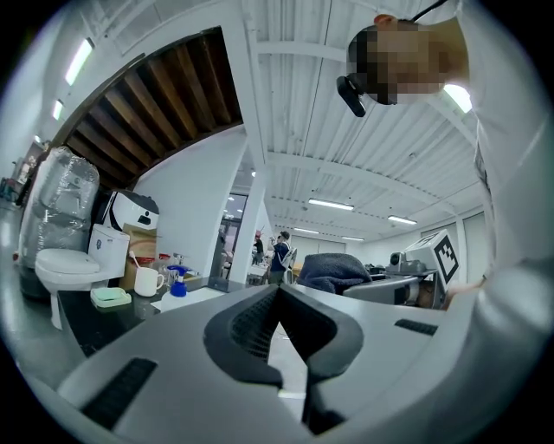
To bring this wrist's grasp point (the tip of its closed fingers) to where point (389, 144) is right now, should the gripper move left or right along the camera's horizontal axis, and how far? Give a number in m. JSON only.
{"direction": "right", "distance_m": 1.689}

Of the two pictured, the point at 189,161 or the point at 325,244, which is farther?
the point at 325,244

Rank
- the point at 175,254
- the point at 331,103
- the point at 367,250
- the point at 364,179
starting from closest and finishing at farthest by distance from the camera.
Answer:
1. the point at 175,254
2. the point at 331,103
3. the point at 364,179
4. the point at 367,250

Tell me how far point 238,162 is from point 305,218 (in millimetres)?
3146

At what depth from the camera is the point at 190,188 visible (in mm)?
1415

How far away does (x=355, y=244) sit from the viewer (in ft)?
15.575

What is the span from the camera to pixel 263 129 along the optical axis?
1.632 metres

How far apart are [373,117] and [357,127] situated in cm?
26.1

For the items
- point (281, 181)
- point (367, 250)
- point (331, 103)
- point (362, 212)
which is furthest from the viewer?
point (367, 250)

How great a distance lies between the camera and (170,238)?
4.073 feet

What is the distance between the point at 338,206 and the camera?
3.002m

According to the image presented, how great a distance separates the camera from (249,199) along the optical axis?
2300 millimetres

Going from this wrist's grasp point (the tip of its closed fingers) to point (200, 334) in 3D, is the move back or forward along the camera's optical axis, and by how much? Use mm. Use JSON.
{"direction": "back", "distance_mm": 59}

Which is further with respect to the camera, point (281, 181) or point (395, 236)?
point (395, 236)

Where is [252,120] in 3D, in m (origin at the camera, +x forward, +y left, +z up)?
(1.403, 0.309, 1.278)

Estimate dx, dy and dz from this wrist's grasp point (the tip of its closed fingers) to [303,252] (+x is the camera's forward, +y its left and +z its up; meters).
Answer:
(4.454, -0.942, -1.080)

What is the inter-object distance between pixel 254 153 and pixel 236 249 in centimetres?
159.2

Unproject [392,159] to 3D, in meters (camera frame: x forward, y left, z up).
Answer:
(1.687, -1.979, 1.047)

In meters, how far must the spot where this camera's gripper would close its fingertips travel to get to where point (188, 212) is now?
1.602

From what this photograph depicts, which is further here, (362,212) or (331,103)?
(362,212)

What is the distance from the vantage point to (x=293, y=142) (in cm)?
194.4

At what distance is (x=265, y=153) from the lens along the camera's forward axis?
2007 mm

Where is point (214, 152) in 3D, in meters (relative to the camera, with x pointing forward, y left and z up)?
(1.574, 0.856, 0.944)

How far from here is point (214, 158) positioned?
154.4 cm

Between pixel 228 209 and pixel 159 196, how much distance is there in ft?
16.063

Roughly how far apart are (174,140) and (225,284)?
1880 millimetres

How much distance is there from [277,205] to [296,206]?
1.933ft
